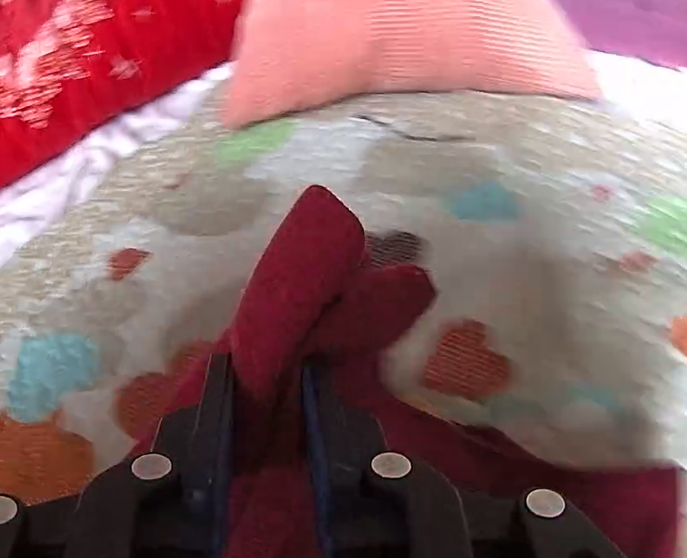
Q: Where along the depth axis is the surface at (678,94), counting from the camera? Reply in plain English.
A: Around 45.1 cm.
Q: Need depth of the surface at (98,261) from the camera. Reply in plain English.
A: The depth is 41.6 cm.
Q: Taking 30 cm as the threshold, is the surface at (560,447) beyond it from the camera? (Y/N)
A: N
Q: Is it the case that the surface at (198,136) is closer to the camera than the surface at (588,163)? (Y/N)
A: N
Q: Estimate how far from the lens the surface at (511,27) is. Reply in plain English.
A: The surface at (511,27) sits about 43.6 cm away.
